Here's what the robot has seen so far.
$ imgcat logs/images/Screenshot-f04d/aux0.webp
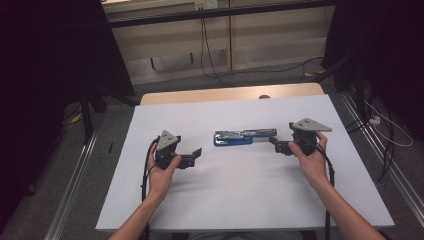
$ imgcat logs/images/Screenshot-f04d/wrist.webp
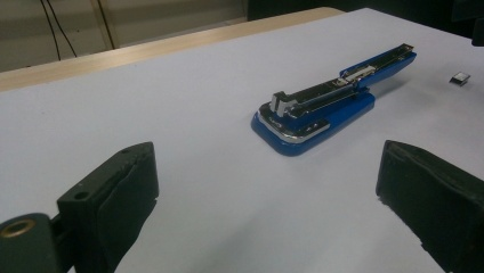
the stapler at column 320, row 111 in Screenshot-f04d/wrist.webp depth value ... 222 millimeters
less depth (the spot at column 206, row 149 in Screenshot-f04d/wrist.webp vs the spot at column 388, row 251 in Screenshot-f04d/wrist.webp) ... the spot at column 388, row 251 in Screenshot-f04d/wrist.webp
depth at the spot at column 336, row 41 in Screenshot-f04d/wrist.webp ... 388 millimeters
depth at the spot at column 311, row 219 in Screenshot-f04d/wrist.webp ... 164 millimeters
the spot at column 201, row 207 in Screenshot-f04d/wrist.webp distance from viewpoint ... 166 millimeters
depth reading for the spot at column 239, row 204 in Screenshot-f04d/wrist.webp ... 170 millimeters
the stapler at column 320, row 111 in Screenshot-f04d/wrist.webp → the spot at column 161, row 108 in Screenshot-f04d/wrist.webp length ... 150 millimeters
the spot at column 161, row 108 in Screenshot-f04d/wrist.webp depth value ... 242 millimeters
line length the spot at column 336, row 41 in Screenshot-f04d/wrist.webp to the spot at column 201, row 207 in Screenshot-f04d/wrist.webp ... 345 millimeters
